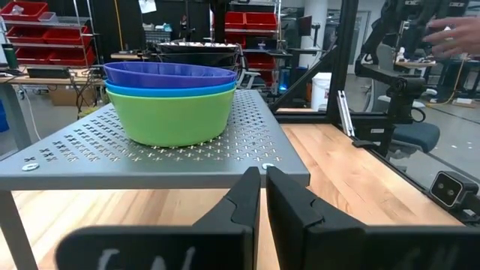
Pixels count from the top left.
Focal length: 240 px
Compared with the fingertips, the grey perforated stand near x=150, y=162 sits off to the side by 8 cm left.
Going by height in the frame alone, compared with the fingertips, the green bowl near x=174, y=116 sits higher.
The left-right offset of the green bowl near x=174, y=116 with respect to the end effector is 6 cm left.
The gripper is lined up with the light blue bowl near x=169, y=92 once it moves 6 cm left and 3 cm up.
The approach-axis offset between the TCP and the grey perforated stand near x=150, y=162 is 7 cm.
